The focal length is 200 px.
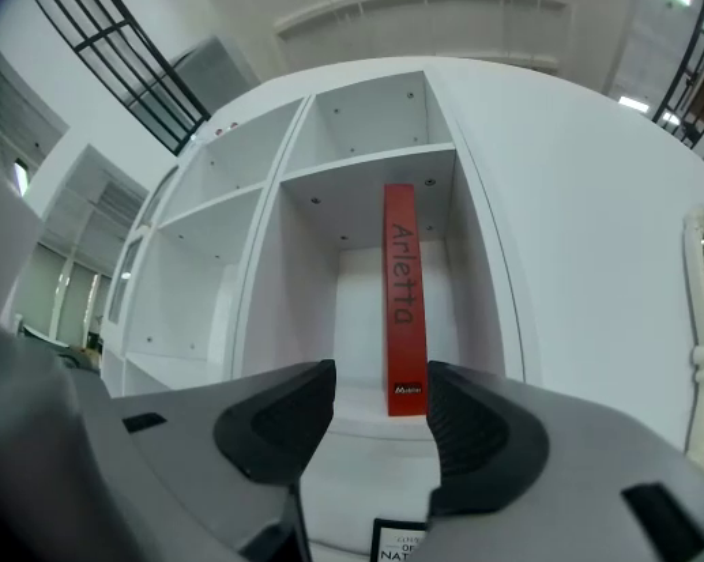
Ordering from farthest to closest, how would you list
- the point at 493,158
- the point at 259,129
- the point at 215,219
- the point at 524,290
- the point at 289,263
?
the point at 259,129 → the point at 493,158 → the point at 215,219 → the point at 289,263 → the point at 524,290

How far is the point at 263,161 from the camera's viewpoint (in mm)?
606

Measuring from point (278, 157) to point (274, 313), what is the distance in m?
0.265

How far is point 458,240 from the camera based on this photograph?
0.283m

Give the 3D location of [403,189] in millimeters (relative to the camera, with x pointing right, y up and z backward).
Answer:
(63, 114, -235)

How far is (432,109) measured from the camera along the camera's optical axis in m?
0.310

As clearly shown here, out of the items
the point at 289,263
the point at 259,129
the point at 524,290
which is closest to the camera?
the point at 524,290

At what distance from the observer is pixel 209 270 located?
591 millimetres

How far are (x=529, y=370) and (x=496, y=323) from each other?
4.8 centimetres

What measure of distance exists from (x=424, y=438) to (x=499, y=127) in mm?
849

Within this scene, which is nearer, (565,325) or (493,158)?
(565,325)

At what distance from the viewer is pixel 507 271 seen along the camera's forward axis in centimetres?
15.0

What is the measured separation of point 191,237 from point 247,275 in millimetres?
388

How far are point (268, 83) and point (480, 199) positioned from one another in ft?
8.300

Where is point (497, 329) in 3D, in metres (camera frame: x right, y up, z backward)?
(0.122, -0.045, -0.148)

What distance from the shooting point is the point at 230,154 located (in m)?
0.573

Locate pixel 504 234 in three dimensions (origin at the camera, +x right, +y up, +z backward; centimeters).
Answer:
(14.4, 4.1, -15.9)

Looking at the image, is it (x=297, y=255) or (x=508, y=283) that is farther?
(x=297, y=255)

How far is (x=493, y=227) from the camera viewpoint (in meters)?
0.163

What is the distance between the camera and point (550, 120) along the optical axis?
40.8 cm

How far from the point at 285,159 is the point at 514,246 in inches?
13.94

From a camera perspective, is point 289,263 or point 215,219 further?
point 215,219

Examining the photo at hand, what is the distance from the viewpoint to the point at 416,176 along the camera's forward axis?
0.259 m
